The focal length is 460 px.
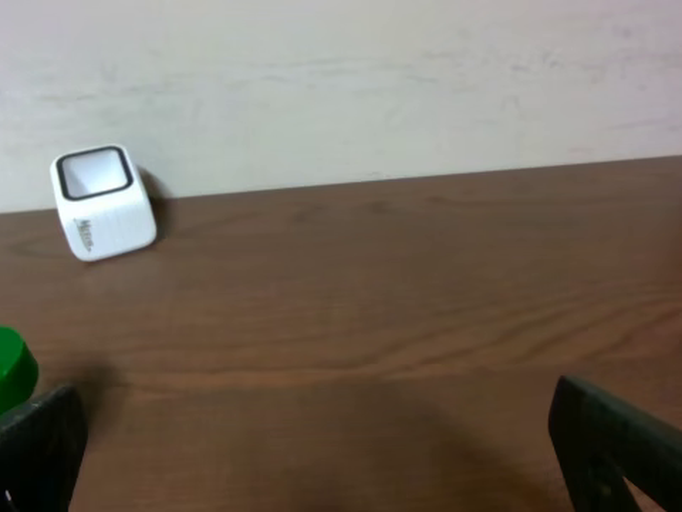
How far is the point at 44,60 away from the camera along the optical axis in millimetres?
498

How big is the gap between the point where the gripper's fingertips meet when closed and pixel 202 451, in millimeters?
210

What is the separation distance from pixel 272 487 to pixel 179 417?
3.22 inches

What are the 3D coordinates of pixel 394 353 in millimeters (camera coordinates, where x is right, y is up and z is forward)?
(38, -70, 337)

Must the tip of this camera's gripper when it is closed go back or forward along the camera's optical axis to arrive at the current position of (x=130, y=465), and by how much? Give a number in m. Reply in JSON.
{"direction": "forward", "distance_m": 0.169}

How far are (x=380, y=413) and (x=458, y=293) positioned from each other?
0.474 feet

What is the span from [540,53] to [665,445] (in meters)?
0.583

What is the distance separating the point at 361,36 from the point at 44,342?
1.462 feet

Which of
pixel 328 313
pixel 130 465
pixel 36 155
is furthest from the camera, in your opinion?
pixel 36 155

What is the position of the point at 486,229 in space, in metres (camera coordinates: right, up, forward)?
(0.149, 0.027, 0.486)

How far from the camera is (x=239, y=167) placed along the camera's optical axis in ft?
1.929

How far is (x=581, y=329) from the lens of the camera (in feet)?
1.158

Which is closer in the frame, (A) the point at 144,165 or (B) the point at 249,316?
(B) the point at 249,316

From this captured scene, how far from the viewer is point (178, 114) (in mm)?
546

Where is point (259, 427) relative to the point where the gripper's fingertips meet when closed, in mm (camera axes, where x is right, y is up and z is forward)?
(-45, -72, 190)

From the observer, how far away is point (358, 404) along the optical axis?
29.8 cm

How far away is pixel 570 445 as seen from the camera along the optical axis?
91 mm

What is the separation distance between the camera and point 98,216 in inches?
17.50

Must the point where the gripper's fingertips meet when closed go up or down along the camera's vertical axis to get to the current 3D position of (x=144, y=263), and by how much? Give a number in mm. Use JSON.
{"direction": "up", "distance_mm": 26}

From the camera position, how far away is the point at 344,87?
1.801 feet

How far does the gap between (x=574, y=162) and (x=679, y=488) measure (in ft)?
2.113

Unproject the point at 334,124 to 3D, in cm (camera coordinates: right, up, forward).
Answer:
(-0.9, 16.3, 57.2)

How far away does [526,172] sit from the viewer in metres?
0.611

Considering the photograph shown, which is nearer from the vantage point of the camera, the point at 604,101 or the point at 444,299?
the point at 444,299

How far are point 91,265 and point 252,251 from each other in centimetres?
16.8

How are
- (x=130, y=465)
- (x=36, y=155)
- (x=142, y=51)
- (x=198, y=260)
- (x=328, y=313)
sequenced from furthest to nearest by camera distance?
1. (x=36, y=155)
2. (x=142, y=51)
3. (x=198, y=260)
4. (x=328, y=313)
5. (x=130, y=465)

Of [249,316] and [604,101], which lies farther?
[604,101]
